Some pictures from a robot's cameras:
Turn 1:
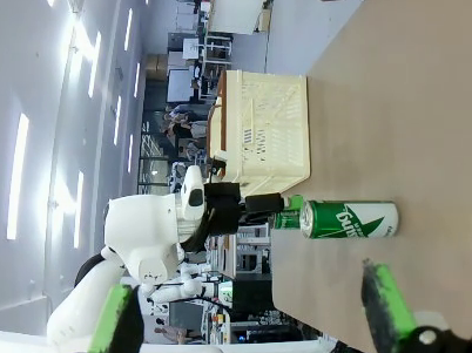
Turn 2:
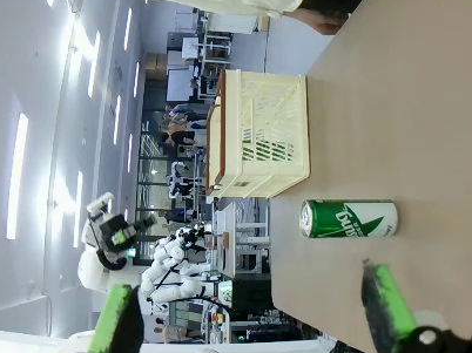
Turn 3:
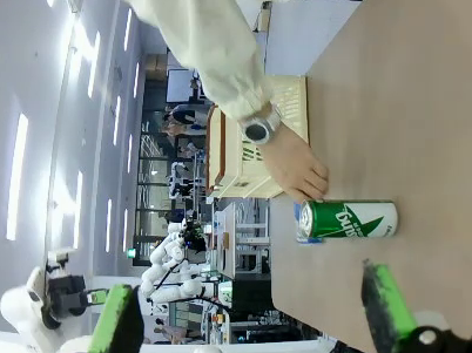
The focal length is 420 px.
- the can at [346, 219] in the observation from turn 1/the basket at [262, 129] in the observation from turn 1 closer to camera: The can.
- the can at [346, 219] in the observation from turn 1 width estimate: 4.9cm.
